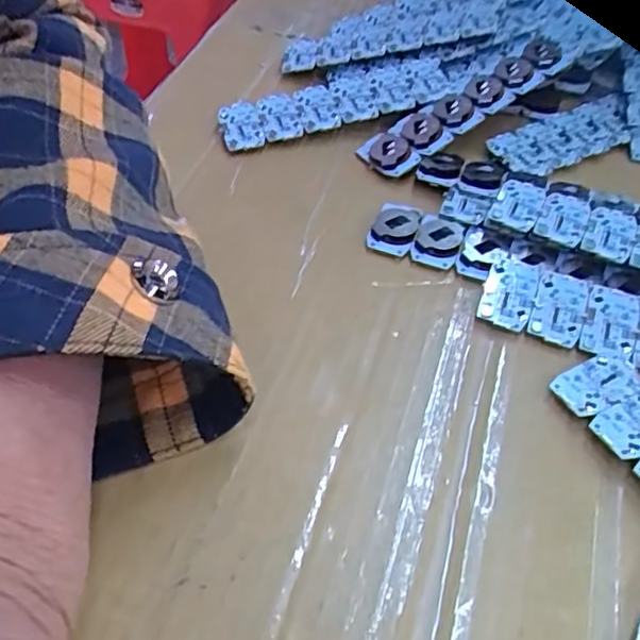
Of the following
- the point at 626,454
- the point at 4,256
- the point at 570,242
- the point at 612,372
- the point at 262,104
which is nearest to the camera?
the point at 4,256

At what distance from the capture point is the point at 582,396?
221 mm

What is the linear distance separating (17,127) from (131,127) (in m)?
0.043

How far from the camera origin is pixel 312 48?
0.356 m

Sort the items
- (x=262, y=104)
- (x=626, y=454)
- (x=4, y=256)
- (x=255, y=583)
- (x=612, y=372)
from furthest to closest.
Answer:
(x=262, y=104), (x=612, y=372), (x=626, y=454), (x=255, y=583), (x=4, y=256)

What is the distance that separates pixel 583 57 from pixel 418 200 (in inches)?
4.72

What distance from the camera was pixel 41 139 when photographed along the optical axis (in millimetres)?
209

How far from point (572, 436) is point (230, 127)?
0.657 ft

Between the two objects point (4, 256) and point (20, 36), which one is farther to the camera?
point (20, 36)

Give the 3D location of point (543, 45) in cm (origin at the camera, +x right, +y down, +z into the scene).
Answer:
(10.9, -13.3, 33.0)

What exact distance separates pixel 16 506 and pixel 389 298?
0.152m

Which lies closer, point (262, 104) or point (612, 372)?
point (612, 372)

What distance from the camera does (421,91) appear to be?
32.0 cm

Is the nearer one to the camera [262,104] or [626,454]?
[626,454]

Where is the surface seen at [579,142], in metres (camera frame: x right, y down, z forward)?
(0.120, -0.081, 0.313)

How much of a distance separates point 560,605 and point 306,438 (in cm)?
8.5

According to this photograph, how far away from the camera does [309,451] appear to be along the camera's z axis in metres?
0.210

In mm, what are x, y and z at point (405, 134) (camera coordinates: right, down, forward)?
(38, -83, 304)

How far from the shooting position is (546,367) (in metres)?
0.234

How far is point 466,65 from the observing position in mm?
333

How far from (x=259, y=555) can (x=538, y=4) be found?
1.007 feet

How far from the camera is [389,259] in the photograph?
0.876 ft

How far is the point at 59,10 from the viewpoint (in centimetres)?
24.6
